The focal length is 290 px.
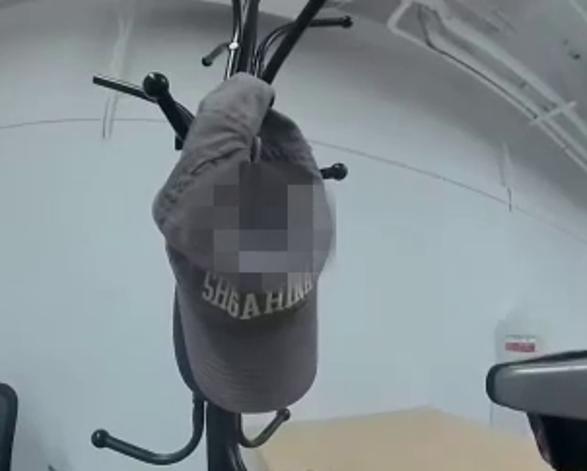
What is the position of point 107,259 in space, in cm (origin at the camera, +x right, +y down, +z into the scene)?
(-77.5, 6.7, 111.8)

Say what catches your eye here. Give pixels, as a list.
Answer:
- coat rack (247,18)

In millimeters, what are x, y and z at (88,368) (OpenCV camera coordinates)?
(-849, 495, 960)

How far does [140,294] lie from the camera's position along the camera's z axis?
111.6 cm

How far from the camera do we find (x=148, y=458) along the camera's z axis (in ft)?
0.77

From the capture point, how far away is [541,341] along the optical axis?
1.45 metres

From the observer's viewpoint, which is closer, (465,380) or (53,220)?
(53,220)

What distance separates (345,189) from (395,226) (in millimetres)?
338

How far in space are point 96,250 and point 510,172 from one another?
2678 millimetres

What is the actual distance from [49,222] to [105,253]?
30.6cm

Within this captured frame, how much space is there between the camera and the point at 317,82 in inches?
66.52

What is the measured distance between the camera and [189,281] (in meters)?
0.19

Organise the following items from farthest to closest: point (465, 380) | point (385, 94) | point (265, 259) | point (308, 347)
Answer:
point (385, 94), point (465, 380), point (308, 347), point (265, 259)

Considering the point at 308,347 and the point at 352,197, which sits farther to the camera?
the point at 352,197

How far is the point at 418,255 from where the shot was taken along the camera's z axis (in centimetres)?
156.4

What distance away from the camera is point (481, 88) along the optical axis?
2081 mm

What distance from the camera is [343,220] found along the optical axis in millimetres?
1483

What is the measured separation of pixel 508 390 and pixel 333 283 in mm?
1266
